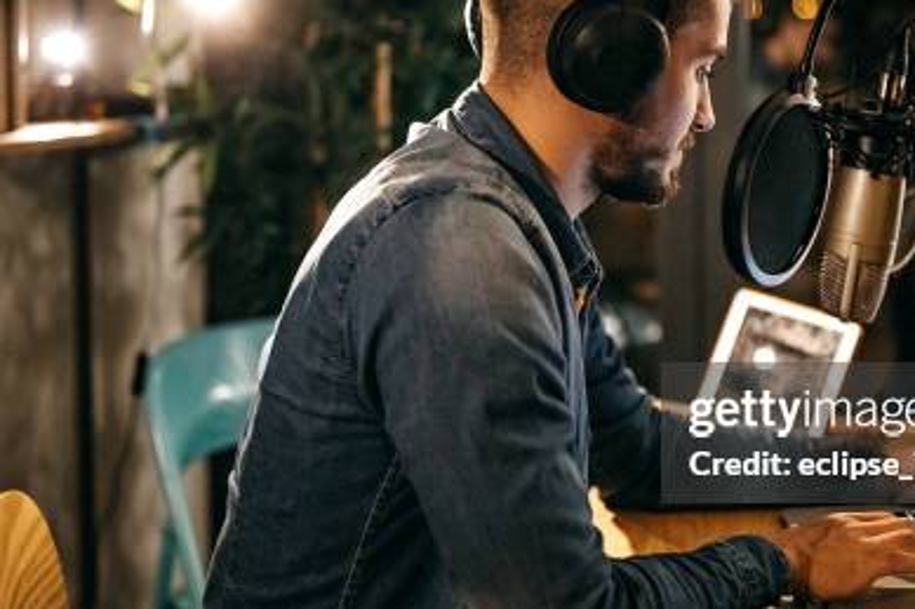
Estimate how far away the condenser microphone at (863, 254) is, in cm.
153.8
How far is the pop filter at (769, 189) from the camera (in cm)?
150.6
